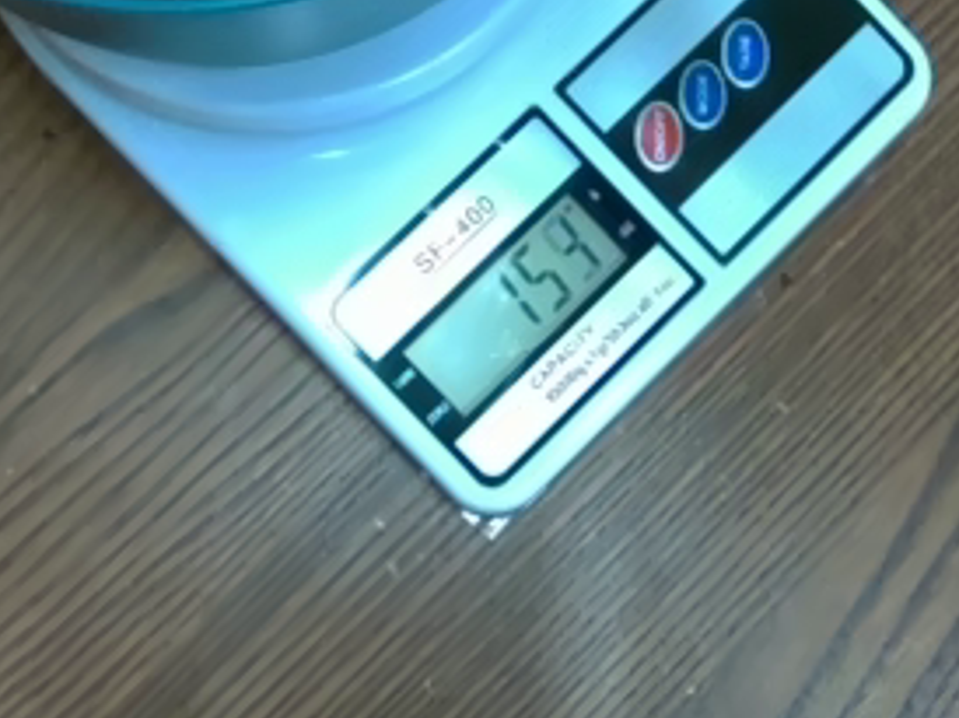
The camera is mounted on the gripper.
**How many millimeters is the display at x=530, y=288 from the camera along each axis? The axes are x right, y down, z forward; give signed x, y, z.**
(20, -19, 254)

